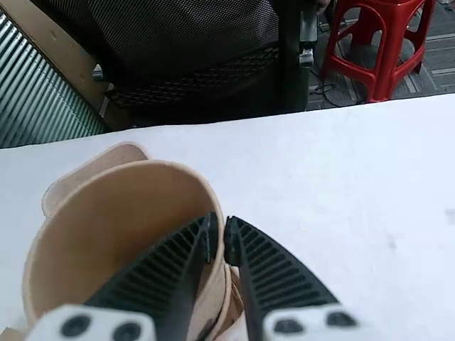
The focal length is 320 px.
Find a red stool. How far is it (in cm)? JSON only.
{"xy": [384, 42], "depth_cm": 111.5}
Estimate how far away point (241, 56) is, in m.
0.645
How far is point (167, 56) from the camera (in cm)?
62.1
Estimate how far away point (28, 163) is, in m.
0.457
